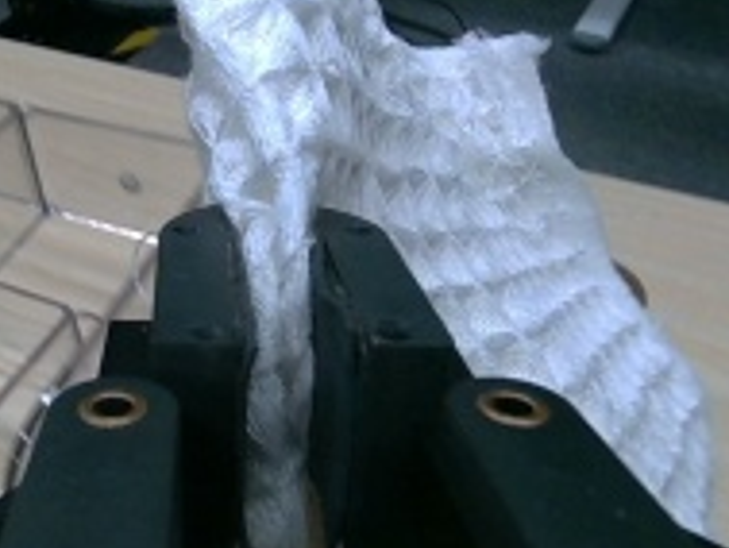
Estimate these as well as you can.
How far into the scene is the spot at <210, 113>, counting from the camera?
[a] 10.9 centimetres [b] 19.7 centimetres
[a]
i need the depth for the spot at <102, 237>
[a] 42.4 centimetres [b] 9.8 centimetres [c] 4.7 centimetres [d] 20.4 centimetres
[a]
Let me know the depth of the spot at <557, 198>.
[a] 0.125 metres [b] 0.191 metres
[b]
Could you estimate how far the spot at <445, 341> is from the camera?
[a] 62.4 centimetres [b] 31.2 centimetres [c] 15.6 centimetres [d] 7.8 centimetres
[d]
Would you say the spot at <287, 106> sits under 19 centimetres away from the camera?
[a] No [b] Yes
[b]
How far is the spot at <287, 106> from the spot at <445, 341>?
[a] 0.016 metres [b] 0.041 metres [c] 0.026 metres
[b]
